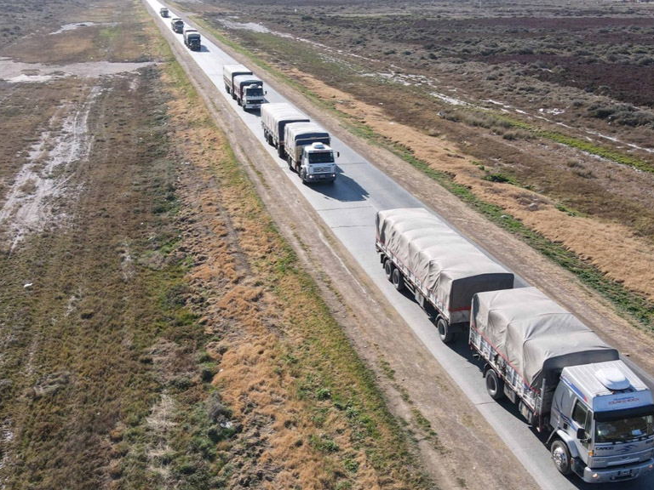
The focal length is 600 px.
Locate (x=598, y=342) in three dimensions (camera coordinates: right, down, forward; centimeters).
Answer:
(790, 284, 1695)

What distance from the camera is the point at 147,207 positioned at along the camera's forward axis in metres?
38.0

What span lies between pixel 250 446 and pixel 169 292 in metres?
11.5

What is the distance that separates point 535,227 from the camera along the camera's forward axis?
3289 centimetres

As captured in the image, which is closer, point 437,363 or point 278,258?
point 437,363

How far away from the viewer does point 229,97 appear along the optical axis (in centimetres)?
6378

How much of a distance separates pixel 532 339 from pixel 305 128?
26.5m

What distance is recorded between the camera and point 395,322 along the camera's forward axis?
23.7m

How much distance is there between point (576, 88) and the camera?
230 feet

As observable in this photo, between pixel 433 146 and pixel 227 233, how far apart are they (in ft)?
70.1

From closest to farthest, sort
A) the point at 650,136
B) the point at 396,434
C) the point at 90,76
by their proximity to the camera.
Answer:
1. the point at 396,434
2. the point at 650,136
3. the point at 90,76

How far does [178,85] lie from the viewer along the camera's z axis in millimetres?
71491

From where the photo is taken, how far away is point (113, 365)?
74.9 ft

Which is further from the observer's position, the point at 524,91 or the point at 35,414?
the point at 524,91

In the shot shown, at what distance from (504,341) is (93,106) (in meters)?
57.8

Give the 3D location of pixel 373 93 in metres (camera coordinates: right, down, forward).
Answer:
(5.49, -17.84, 69.98)

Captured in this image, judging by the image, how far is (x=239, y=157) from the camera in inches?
1759

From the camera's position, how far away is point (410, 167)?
42942 mm

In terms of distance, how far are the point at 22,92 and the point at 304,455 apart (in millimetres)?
67780

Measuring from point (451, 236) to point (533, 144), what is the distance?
30368mm

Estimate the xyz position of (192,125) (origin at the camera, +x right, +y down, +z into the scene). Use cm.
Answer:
(-1202, -1078, 5479)

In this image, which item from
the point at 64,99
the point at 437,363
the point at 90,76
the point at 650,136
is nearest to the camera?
the point at 437,363
